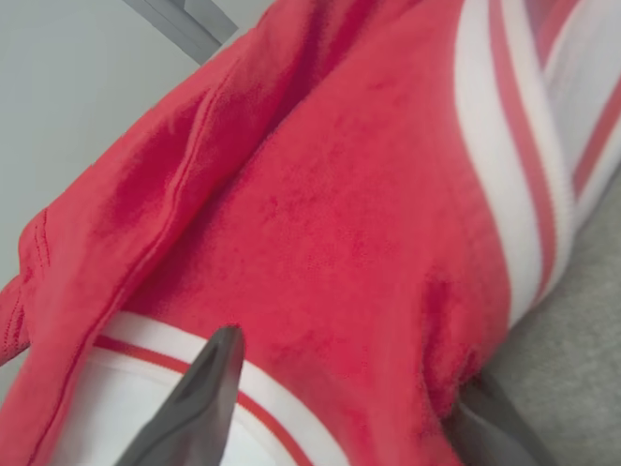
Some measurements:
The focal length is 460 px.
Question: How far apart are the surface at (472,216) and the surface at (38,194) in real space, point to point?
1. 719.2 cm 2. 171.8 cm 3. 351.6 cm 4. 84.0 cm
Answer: 4.

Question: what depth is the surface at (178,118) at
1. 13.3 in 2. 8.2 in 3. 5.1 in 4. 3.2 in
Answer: 3.

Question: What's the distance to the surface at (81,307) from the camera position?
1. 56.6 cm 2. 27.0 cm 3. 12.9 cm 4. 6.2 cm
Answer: 3.

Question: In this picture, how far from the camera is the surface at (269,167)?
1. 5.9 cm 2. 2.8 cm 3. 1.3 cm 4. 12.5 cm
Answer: 4.

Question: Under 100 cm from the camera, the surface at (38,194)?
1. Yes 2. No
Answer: 1.

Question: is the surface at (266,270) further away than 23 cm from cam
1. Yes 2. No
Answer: 2.

